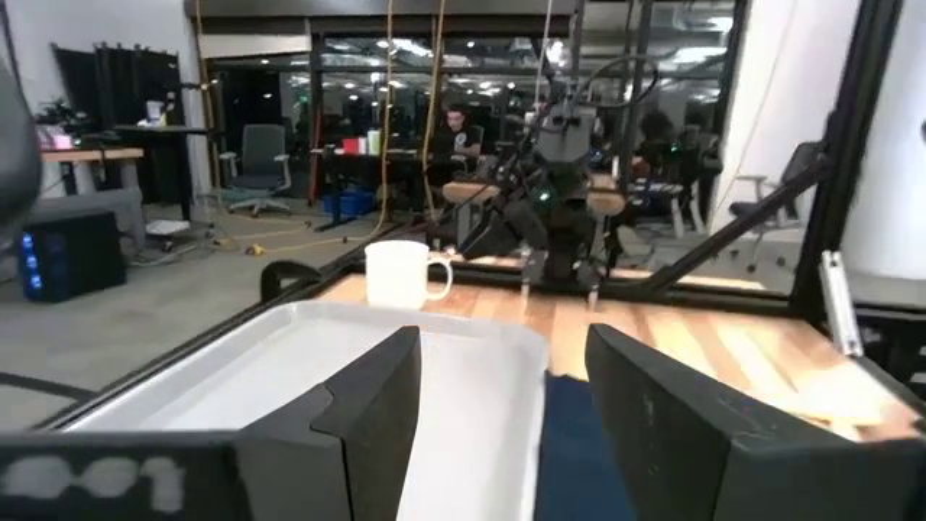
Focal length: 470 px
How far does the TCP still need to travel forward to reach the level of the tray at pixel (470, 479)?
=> 18.0 centimetres ahead.
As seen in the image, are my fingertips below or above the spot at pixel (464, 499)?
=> The fingertips appear above the spot at pixel (464, 499) in the image.
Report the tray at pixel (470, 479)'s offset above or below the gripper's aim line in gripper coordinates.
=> Shift 21.7 centimetres down.
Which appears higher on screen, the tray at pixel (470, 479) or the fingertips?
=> The fingertips are higher in the camera image.
